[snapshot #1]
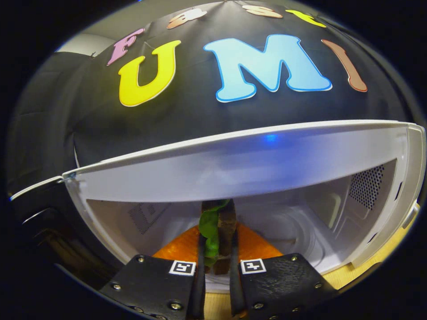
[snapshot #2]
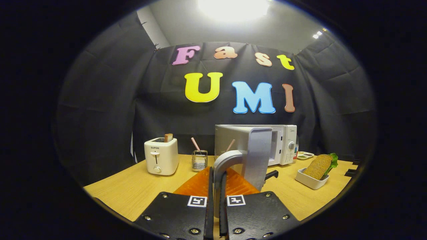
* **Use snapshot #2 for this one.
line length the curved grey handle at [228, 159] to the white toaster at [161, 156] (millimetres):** 342
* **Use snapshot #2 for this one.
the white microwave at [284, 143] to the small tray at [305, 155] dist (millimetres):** 306
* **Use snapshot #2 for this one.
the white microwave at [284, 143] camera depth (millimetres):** 448
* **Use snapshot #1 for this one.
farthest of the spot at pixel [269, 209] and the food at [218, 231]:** spot at pixel [269, 209]
